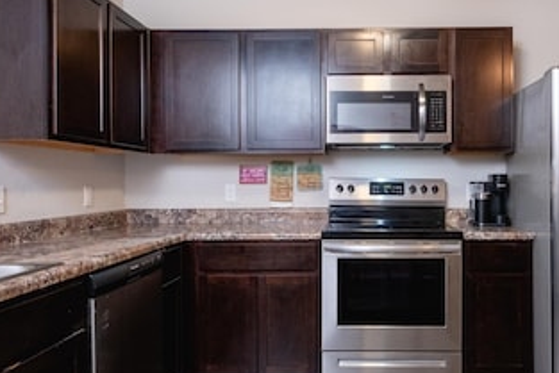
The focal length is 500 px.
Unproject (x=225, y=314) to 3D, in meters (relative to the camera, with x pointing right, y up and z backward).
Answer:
(-0.28, -0.72, -2.90)

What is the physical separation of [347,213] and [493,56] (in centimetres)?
138

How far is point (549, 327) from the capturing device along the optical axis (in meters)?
2.45

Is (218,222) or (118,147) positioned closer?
(118,147)

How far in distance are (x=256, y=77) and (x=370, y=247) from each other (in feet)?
4.21

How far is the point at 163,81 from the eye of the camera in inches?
128

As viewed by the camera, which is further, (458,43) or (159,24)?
(159,24)

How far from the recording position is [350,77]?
305 centimetres

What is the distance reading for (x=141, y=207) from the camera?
12.1 feet

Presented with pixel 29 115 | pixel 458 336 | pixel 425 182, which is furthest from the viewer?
pixel 425 182

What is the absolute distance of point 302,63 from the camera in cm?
311

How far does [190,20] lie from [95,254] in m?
2.05

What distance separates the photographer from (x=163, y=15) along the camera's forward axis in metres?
3.61

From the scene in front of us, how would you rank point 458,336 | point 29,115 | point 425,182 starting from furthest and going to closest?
point 425,182 > point 458,336 > point 29,115

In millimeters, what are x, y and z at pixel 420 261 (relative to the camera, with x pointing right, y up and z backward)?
(792, -414, -2692)

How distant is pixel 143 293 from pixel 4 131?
890 mm

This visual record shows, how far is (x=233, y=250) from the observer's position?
2895 mm

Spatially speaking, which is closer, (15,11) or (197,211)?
(15,11)

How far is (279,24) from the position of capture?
3470 mm

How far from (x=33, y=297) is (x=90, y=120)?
1098 mm

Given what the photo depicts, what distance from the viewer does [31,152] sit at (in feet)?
8.74

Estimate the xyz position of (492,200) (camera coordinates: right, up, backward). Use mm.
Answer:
(1365, -89, -3029)

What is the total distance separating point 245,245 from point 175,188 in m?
0.98
